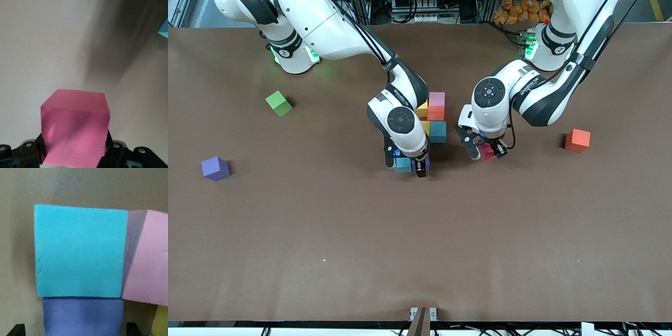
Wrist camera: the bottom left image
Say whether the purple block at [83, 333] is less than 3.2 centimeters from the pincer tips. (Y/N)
N.
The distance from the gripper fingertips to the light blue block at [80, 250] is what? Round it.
9 centimeters.
